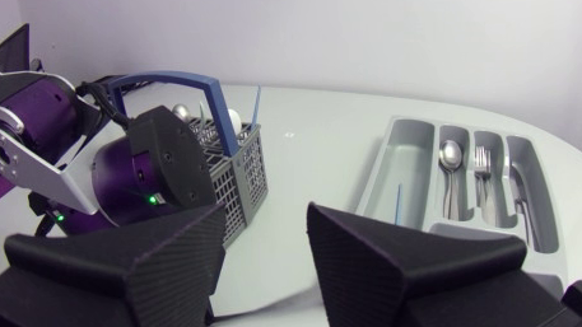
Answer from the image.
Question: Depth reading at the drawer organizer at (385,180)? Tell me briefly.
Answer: The depth is 44 cm.

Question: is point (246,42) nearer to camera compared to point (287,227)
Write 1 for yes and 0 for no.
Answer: 0

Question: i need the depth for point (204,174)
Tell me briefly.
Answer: About 18 cm.

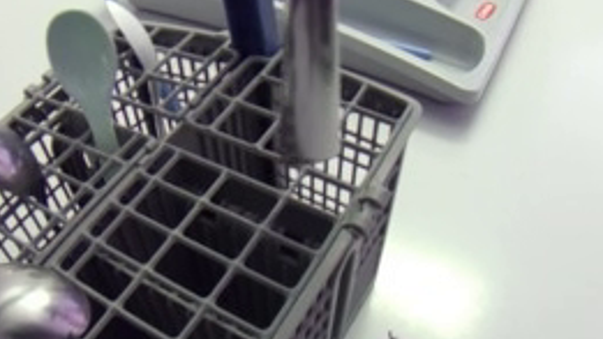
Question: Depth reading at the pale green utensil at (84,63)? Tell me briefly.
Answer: The depth is 17 cm.

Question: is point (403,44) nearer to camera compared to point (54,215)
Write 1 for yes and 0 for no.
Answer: 0

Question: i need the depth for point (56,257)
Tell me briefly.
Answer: About 15 cm.

